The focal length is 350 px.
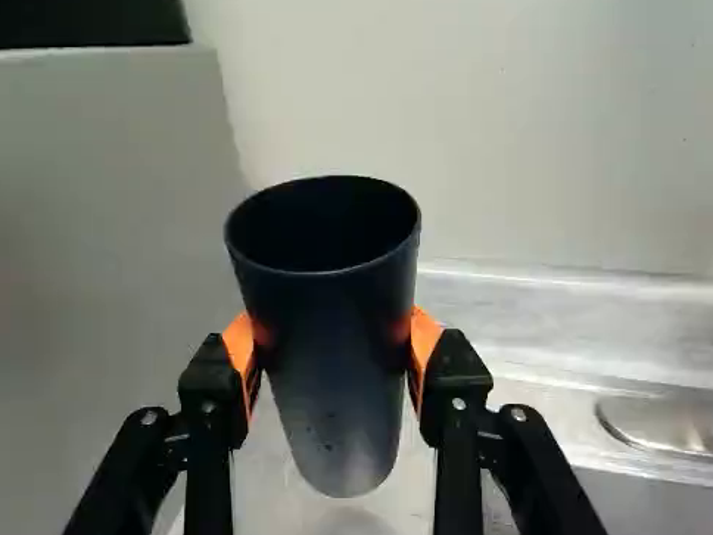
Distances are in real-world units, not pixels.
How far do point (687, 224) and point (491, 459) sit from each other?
366 millimetres

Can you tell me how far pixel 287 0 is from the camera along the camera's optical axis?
321 millimetres

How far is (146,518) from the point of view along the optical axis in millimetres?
106

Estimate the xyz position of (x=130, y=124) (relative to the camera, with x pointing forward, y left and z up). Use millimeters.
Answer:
(216, 148, 93)

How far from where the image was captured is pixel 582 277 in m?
0.382

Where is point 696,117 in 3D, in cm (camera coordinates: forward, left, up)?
(30.5, -28.3, 12.6)

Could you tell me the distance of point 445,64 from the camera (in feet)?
1.058

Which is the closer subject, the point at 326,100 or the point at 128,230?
the point at 128,230

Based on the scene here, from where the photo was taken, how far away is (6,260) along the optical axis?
6.23 inches

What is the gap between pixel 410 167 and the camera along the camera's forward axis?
37.7 centimetres

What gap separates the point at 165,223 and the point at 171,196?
0.070ft

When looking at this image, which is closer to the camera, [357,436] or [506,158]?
[357,436]

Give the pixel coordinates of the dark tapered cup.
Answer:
(338, 392)

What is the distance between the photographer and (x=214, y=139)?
303 millimetres

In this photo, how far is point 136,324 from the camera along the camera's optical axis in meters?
0.240

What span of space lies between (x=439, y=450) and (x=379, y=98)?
1.069 ft

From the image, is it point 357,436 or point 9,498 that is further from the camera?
point 9,498
